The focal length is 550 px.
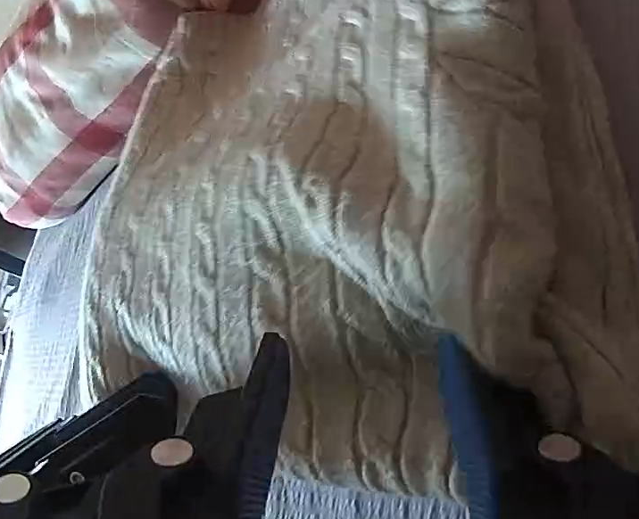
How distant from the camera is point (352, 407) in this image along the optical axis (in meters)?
0.130

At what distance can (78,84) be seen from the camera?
1.161 ft

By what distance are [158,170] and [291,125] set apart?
94 mm

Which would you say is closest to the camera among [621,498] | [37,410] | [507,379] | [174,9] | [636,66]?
[621,498]

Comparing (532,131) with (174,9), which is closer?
(532,131)

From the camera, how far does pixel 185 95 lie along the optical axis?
27.9 centimetres

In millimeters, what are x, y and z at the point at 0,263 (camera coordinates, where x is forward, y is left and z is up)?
(932, 613, -20)

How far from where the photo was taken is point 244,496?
3.07 inches

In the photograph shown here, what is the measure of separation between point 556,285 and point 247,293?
3.33 inches

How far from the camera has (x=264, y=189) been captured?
0.157m

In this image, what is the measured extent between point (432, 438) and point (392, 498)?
0.151ft

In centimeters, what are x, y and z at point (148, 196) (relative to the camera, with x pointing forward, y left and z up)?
(22.5, 7.3, 2.6)

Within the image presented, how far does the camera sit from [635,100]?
0.450 ft

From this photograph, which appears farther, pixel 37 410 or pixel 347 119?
pixel 37 410

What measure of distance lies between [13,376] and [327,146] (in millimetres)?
551

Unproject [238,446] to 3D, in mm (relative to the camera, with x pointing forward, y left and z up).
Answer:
(85, 13, -30)

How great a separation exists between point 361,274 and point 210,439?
53 mm

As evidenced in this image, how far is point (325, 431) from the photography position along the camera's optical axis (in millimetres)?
133

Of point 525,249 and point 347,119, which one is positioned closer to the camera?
point 525,249

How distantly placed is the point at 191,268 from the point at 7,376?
0.533m

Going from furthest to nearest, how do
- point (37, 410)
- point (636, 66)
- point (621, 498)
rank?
1. point (37, 410)
2. point (636, 66)
3. point (621, 498)

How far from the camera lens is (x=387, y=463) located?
0.123 m

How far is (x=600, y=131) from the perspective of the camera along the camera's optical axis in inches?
4.65
